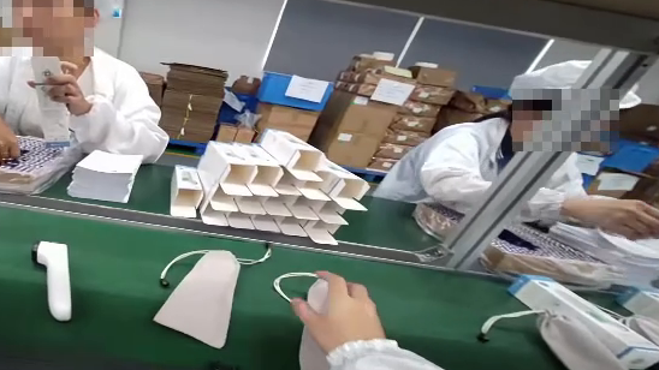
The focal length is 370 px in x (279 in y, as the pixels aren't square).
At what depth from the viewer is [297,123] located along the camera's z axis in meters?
3.406

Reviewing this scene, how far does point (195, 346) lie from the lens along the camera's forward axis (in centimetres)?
36.0

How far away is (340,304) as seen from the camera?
383 millimetres

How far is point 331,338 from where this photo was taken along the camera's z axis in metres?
0.341

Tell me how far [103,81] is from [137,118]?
0.146 m

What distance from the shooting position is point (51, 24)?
2.262ft

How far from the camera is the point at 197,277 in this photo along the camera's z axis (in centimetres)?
43.1

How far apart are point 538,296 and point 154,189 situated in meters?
0.748

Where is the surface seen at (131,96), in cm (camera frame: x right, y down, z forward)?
(-45.7, -28.9, 81.3)

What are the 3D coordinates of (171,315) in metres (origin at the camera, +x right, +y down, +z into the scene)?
(-0.162, 0.188, 0.368)

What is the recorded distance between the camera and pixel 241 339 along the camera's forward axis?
39.9 cm

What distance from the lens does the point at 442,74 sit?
3.881 meters

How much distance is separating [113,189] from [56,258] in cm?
24.9

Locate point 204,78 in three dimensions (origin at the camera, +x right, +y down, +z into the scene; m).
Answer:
(-1.050, -1.246, 3.173)

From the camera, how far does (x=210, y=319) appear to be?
392 mm
